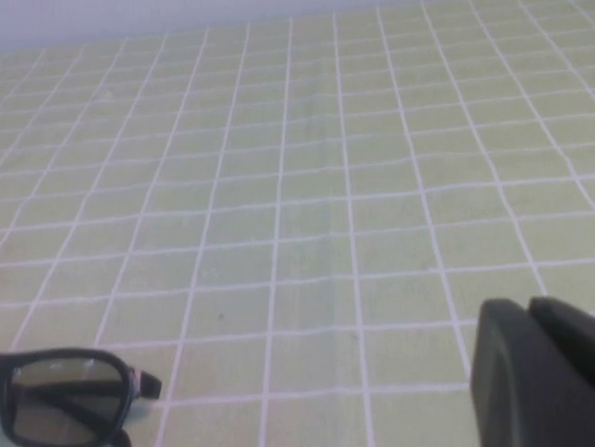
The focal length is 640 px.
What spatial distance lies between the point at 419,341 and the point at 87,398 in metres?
0.170

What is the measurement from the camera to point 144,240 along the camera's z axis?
42.9 cm

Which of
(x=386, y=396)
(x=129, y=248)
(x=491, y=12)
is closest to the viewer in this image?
(x=386, y=396)

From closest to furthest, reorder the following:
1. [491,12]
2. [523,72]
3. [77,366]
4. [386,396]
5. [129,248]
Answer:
[386,396], [77,366], [129,248], [523,72], [491,12]

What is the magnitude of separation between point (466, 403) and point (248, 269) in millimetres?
153

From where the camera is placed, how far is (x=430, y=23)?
2.189ft

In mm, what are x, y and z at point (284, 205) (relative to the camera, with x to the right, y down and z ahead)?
(-9, -12, 440)

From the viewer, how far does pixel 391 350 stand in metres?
0.325

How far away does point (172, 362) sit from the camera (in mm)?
337

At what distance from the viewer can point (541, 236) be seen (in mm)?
380

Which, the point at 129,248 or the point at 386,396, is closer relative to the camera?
the point at 386,396

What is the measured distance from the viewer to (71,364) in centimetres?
34.1

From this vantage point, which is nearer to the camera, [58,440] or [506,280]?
[58,440]

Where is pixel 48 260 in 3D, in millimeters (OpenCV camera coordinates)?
(-166, 25, 425)

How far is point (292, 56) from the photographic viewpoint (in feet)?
2.123

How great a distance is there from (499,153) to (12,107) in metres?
0.466

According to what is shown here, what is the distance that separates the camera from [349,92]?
0.566 meters

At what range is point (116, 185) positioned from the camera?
0.492 m

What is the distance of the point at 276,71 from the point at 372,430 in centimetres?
41.6

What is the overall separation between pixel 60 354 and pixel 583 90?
430 mm

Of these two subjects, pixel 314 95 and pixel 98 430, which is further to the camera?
pixel 314 95

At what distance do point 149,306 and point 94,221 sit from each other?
11.2 cm

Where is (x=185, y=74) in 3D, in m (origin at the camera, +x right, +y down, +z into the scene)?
(-0.113, -0.150, 0.646)
